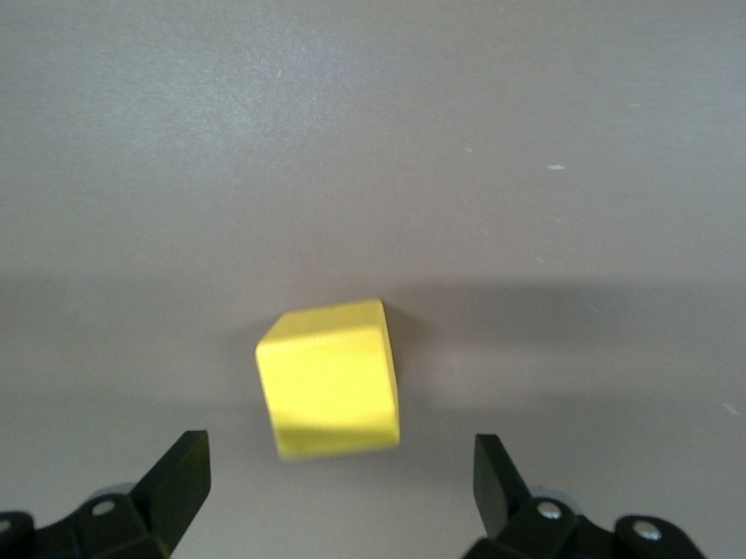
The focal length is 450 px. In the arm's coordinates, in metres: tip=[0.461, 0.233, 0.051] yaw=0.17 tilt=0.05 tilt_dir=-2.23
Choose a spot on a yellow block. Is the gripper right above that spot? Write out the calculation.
Yellow block: pixel (332, 380)
Spot straight below the gripper: (347, 437)
Gap right in the image ≈ -0.004 m
Gap up in the image ≈ 0.023 m
Image right, in the arm's axes = (cos(yaw), sin(yaw)) = (cos(0.17), sin(0.17)) = (0.986, 0.169)
Image up, in the arm's axes = (-sin(yaw), cos(yaw)) = (-0.169, 0.986)
Move = gap right × image right + gap up × image up = -0.004 × (0.986, 0.169) + 0.023 × (-0.169, 0.986) = (-0.008, 0.022) m
Goal = tip + move = (0.461, 0.233) + (-0.008, 0.022) = (0.453, 0.255) m
Distance to move = √((-0.008)² + 0.022²) = 0.023 m
Lined up (within 0.02 m)? 0.023 ≥ 0.02, so no
